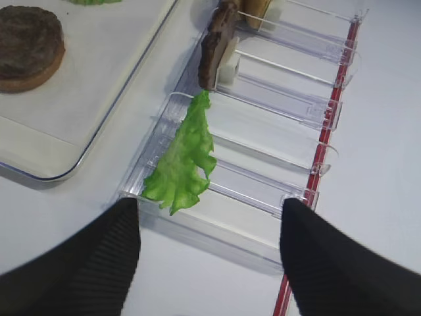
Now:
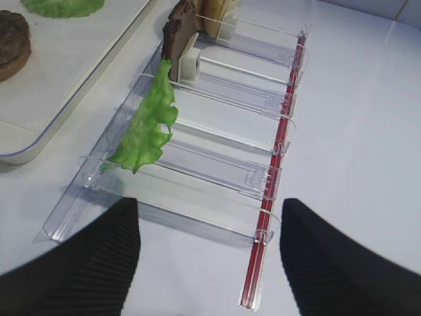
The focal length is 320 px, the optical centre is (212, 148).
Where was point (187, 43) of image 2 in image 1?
[227, 47]
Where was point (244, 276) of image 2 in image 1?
[273, 304]
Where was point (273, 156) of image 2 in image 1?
[311, 175]
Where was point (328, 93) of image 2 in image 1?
[378, 98]
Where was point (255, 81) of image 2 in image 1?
[298, 83]
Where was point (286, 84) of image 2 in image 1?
[332, 86]
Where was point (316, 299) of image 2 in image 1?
on the gripper
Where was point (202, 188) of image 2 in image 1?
[236, 210]
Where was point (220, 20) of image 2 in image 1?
[262, 17]
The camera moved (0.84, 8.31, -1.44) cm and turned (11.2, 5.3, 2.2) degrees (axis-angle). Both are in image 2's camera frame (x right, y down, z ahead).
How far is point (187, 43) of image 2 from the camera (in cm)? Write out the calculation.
Same point in image 1: (227, 47)
Lens distortion: small
Corrected for the turn = (227, 47) rotated by (-11.2, -5.3, -2.2) degrees = (195, 113)
Shift in y = 113 - 43 = 70 px
Pixels from centre = 113 - 148 = -35 px
Depth = (focal length * move down - pixels from centre * move ahead) / shift = (320 * 8.31 - (-35) * (-1.44)) / 70 = (2659.2 - 50.4) / 70 = 2608.8 / 70 = 37.3 cm
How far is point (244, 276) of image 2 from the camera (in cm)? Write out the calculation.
Same point in image 1: (273, 304)
Lens distortion: small
Corrected for the turn = (273, 304) rotated by (-11.2, -5.3, -2.2) degrees = (256, 385)
Shift in y = 385 - 276 = 109 px
Pixels from centre = 385 - 148 = 237 px
Depth = (focal length * move down - pixels from centre * move ahead) / shift = (320 * 8.31 - 237 * (-1.44)) / 109 = (2659.2 - (-341.28)) / 109 = 3000.48 / 109 = 27.5 cm
